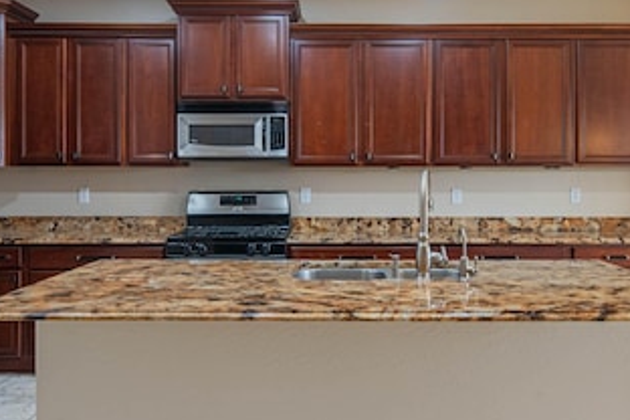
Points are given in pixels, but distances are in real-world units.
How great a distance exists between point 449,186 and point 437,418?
9.44 feet

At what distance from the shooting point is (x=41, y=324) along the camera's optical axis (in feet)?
7.79

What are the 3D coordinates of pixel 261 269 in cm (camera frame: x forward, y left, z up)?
(287, 22, -25)

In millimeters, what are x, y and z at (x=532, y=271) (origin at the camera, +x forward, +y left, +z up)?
(2725, -887, -249)

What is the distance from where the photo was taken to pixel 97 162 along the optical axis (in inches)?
187

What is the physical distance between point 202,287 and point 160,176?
2.87m

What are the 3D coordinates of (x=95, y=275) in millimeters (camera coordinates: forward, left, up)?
(2627, 834, -248)

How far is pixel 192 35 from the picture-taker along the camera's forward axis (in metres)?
4.56

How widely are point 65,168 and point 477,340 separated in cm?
373

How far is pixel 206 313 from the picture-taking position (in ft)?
6.50

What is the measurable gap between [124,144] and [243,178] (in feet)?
2.87

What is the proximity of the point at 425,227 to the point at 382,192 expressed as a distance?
222 centimetres

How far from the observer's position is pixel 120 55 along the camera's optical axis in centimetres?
468

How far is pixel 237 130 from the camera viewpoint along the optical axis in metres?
4.61

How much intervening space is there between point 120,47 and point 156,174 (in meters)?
0.95

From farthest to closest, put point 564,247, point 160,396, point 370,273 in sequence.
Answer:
point 564,247 → point 370,273 → point 160,396

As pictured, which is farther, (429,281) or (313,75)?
(313,75)

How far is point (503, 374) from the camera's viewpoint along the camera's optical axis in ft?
7.55

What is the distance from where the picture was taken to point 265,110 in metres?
4.66

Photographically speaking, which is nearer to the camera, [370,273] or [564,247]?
[370,273]

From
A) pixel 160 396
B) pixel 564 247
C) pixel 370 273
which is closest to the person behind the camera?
pixel 160 396

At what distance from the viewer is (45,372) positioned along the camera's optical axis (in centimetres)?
234

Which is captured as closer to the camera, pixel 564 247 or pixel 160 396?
pixel 160 396
